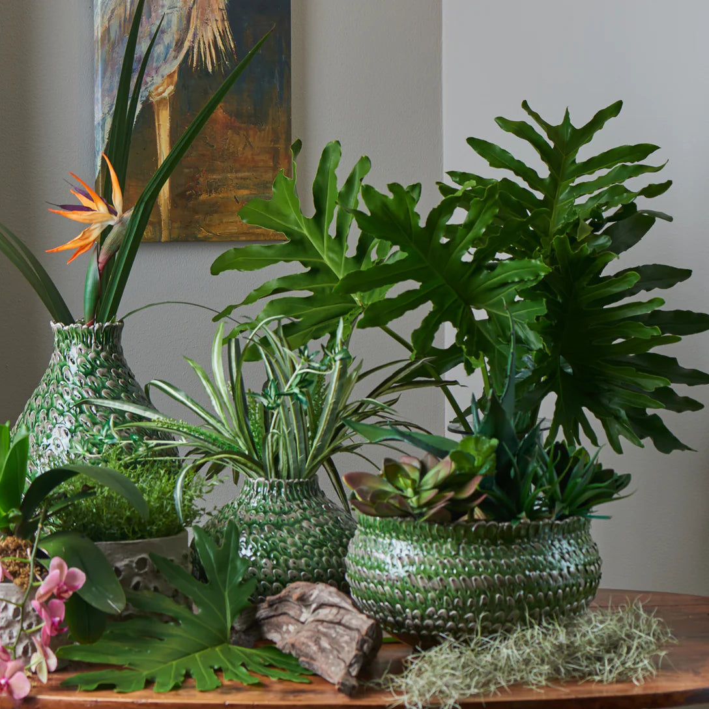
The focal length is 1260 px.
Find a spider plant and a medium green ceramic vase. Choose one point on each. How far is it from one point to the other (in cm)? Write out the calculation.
Spider plant: pixel (275, 410), depth: about 157.1 cm
Medium green ceramic vase: pixel (470, 575), depth: about 133.0 cm
Offset across the image: about 27.4 cm
Depth offset = 157.1 - 133.0 = 24.1 cm
Total distance = sqrt(offset across the image^2 + depth offset^2) = sqrt(27.4^2 + 24.1^2) = 36.5 cm
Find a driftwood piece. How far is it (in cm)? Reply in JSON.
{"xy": [321, 631], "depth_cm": 135.4}
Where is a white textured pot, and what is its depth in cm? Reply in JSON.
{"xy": [2, 620], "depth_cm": 133.3}
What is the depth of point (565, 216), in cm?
183.9
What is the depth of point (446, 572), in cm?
133.4
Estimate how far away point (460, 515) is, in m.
1.383
